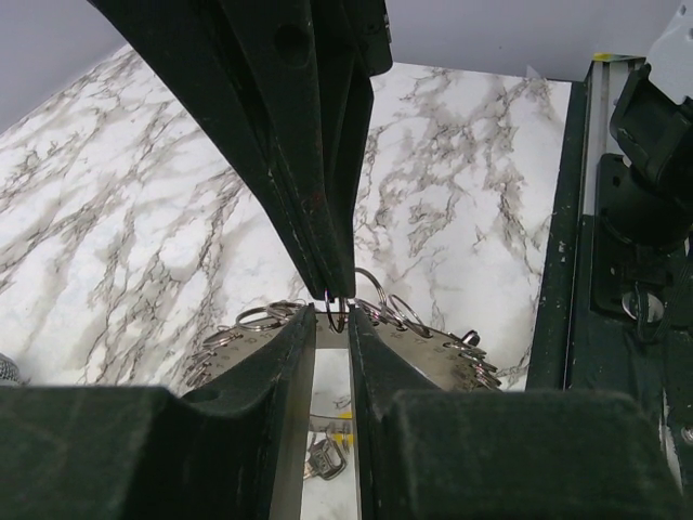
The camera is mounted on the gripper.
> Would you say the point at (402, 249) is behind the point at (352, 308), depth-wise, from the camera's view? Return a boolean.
true
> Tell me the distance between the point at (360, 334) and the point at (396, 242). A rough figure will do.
29 cm
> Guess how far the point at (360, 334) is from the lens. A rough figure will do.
12 cm
